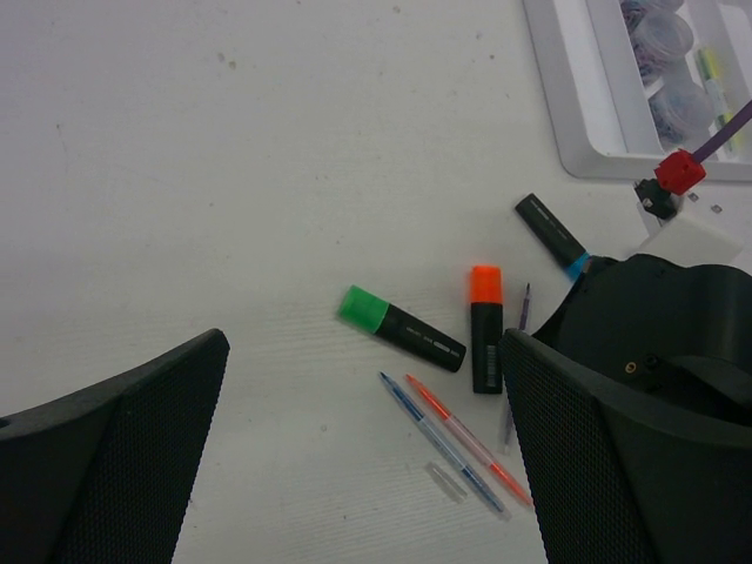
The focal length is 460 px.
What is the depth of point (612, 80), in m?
0.495
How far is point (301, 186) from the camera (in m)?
0.375
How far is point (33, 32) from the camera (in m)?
0.352
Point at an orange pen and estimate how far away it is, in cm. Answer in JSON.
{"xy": [470, 444], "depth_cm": 34.7}
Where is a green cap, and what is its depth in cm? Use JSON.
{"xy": [364, 308], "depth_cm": 34.4}
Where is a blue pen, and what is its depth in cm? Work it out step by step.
Location: (441, 441)
Edge pixels: (381, 374), (508, 518)
Apparent size = √((508 - 381)² + (518 - 374)²) = 192 px
True size ≈ 14.5 cm
Depth = focal length × true size / apparent size = 460 × 14.5 / 192 = 34.7 cm
